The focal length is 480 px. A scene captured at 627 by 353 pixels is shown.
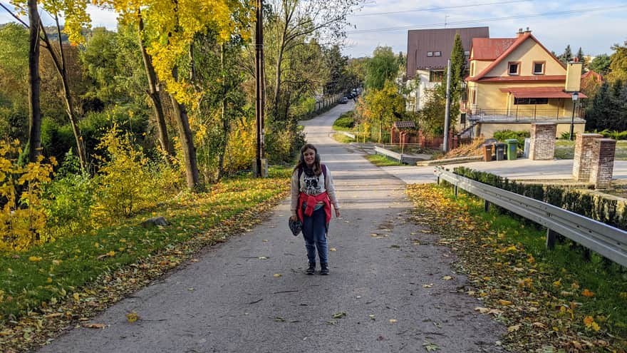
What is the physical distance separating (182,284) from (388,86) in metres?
40.6

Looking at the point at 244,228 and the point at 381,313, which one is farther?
the point at 244,228

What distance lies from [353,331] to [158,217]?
6.35 meters

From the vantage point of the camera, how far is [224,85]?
60.1 ft

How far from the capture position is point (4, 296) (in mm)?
5430

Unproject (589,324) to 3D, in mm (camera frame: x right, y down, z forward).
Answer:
(2667, 1431, 4648)

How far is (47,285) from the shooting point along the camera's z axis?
5906mm

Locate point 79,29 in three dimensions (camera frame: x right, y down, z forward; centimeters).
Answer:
(-669, -419, 1375)

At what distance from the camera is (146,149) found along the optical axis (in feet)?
105

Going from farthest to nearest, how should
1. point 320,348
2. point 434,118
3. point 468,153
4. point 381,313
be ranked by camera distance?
1. point 434,118
2. point 468,153
3. point 381,313
4. point 320,348

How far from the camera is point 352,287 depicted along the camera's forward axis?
6105 mm

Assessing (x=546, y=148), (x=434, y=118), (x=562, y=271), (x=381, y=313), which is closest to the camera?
(x=381, y=313)

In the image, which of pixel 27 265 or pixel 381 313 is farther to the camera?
pixel 27 265

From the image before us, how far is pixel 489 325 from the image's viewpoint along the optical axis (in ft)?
15.8

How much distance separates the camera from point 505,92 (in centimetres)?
4700

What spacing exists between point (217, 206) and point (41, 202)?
4.07 meters

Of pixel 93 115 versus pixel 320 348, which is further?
pixel 93 115

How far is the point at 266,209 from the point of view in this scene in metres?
13.0

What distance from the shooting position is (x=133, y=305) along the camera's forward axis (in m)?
5.57

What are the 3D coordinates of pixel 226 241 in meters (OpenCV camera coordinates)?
(-1.64, 1.23, 9.09)

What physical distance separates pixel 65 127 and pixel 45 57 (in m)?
18.9

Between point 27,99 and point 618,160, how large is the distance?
42.3 metres

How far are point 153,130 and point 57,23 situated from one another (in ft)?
48.5
